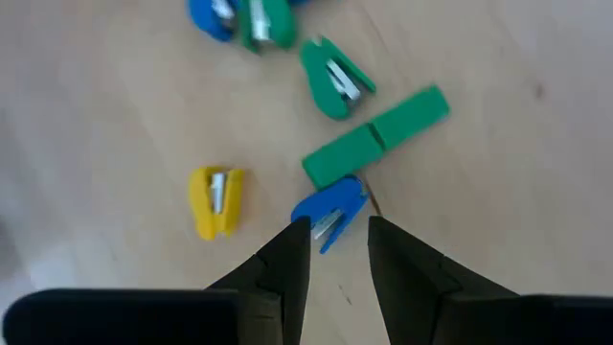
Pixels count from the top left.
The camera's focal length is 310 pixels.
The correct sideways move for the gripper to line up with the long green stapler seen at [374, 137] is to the right.
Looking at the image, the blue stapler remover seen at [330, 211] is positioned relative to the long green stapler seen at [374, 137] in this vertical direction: down.
